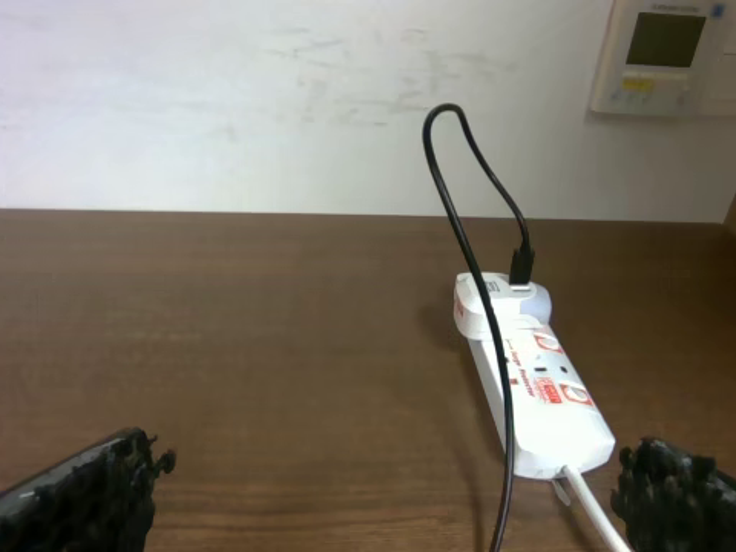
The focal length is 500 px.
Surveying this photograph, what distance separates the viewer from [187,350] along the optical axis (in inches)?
15.20

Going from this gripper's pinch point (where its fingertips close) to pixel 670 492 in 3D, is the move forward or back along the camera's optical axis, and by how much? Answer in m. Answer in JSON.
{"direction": "back", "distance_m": 0.017}

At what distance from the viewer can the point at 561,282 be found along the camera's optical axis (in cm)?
49.9

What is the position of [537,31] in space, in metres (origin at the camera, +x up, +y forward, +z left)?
(0.267, 0.529, -0.185)

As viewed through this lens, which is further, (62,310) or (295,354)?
(62,310)

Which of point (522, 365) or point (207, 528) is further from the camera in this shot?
point (522, 365)

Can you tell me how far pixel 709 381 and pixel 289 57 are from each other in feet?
1.629

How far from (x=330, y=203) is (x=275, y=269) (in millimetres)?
153

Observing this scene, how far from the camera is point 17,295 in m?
0.444

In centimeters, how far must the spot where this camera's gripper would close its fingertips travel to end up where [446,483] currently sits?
21.5

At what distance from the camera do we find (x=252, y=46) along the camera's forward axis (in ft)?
1.724

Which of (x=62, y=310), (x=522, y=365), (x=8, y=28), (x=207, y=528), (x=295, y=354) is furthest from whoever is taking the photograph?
(x=8, y=28)

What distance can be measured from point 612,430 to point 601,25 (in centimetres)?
44.0

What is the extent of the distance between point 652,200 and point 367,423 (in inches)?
20.76

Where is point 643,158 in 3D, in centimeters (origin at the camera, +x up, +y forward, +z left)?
(14.8, 60.7, -34.8)

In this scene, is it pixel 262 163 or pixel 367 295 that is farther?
pixel 262 163

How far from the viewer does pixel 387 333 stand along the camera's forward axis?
0.412 metres

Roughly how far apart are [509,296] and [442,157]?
0.287m

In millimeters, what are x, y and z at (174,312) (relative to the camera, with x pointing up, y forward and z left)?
(-30, 428, 163)

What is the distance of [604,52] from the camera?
0.533m

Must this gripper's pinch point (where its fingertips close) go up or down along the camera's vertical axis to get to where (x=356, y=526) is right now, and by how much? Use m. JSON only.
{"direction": "down", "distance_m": 0.098}

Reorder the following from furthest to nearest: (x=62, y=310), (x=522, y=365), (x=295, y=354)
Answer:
(x=62, y=310) → (x=295, y=354) → (x=522, y=365)

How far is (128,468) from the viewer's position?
0.089m

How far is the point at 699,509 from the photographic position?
0.070m

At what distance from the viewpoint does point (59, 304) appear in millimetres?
434

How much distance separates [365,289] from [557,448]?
23.7cm

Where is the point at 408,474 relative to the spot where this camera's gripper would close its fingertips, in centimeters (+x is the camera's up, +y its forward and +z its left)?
(-8.2, 19.7, -1.9)
